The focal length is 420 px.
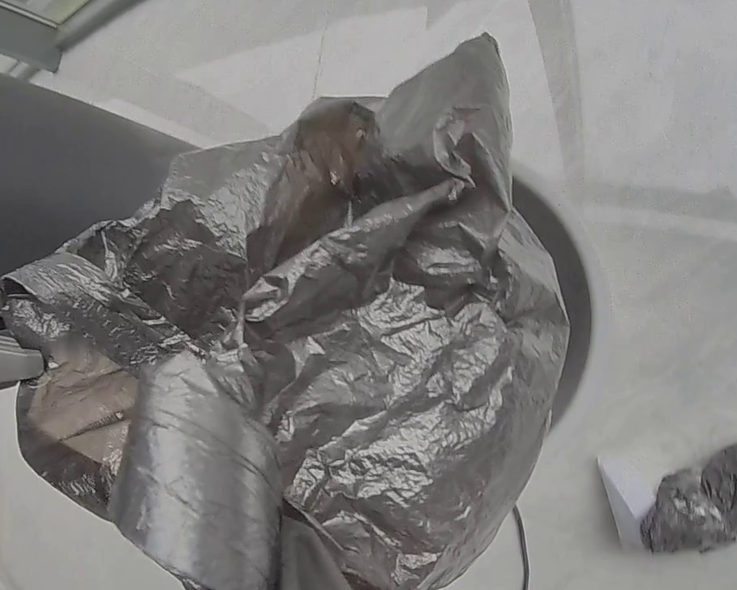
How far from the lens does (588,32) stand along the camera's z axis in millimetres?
429

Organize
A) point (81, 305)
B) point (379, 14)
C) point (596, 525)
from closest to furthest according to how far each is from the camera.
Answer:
point (81, 305)
point (596, 525)
point (379, 14)

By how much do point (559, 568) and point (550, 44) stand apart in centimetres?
57.9

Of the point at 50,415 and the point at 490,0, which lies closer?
the point at 50,415

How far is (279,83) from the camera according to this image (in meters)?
0.624

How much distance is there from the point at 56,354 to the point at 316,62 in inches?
23.24

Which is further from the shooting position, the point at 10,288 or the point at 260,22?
the point at 260,22

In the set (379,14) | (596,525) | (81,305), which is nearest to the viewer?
(81,305)

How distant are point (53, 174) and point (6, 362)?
238mm

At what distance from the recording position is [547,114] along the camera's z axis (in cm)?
45.1

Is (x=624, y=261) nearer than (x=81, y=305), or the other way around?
(x=81, y=305)

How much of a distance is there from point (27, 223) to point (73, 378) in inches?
8.72

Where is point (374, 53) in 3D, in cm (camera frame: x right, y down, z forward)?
(2.0, -33.7, 55.2)

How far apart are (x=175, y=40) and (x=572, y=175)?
825 mm

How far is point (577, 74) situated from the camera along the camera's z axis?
43.6 centimetres

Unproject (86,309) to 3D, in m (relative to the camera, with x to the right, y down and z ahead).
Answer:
(-0.107, 0.005, 0.137)

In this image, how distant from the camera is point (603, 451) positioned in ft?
1.324

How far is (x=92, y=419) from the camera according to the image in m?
0.159

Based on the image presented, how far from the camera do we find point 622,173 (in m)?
0.415

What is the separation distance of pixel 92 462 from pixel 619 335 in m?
0.460

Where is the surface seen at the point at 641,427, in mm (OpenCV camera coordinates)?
(280, 127, 390)

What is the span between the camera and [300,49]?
0.611 m

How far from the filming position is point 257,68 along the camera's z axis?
25.60 inches
